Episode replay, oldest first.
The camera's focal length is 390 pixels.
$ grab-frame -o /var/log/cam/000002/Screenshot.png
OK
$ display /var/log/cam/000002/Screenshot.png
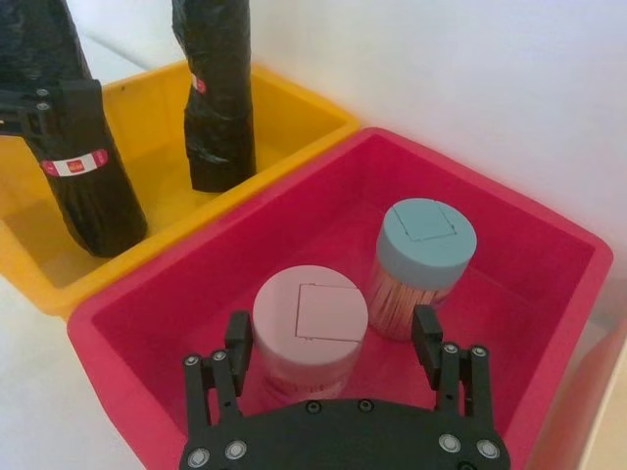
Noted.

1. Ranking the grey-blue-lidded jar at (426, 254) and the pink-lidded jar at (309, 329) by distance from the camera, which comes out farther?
the grey-blue-lidded jar
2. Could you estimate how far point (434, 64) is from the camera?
0.257 m
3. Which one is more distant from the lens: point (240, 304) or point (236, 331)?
point (240, 304)
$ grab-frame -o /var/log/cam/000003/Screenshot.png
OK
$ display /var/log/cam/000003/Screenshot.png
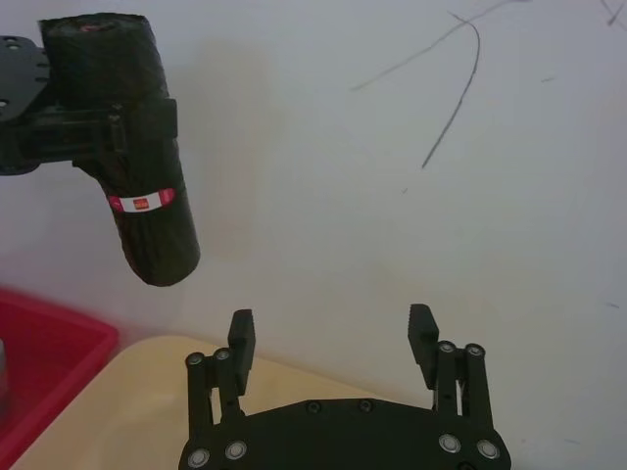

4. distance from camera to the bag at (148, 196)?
0.198 m
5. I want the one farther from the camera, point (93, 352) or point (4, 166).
point (93, 352)
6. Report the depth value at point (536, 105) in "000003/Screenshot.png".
0.266 m
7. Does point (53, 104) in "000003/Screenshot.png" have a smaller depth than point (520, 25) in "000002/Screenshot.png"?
yes
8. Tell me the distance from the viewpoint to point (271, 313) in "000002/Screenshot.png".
0.163 m
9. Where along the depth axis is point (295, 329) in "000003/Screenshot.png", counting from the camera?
0.378 m
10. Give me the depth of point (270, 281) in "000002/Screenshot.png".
0.170 m
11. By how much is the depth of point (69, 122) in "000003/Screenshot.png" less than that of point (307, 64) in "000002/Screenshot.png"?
0.171 m
